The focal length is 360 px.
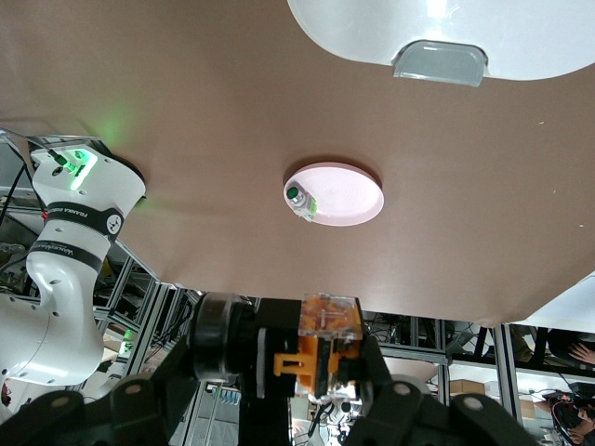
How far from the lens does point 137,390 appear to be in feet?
0.364

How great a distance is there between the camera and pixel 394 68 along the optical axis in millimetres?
270

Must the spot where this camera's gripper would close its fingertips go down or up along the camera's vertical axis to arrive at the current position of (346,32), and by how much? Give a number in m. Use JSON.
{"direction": "up", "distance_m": 0.200}

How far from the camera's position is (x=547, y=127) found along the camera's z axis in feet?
1.560

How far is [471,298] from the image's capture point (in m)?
0.989

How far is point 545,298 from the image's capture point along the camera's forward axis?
925 mm

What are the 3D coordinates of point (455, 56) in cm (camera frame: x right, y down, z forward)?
(10.9, -12.0, 25.2)

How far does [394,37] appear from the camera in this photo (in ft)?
0.821

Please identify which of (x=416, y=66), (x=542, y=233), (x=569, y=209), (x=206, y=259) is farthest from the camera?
(x=206, y=259)

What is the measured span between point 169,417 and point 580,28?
310mm

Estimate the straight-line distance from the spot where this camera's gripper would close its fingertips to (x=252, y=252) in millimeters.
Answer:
786

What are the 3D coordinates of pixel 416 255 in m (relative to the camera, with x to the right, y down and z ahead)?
(0.265, 0.065, 0.827)

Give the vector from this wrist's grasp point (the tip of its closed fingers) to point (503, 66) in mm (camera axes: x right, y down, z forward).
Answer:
(156, -177, 91)

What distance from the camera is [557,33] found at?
231 mm

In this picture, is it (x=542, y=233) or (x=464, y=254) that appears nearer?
(x=542, y=233)

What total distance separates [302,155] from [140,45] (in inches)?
10.80

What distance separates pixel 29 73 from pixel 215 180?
0.319 m

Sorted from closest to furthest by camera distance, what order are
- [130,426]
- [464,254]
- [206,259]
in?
1. [130,426]
2. [464,254]
3. [206,259]

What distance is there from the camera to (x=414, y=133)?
1.697 feet

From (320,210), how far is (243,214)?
0.582ft

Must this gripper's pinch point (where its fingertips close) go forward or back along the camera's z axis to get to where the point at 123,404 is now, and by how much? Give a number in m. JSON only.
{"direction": "back", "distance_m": 0.059}

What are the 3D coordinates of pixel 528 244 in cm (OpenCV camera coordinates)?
(45.9, 3.6, 71.9)

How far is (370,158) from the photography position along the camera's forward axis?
0.575 m

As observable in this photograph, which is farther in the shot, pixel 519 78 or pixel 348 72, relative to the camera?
pixel 348 72

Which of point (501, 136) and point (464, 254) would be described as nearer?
point (501, 136)

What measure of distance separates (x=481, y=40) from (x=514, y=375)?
3.666 ft

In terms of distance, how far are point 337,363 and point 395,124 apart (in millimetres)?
437
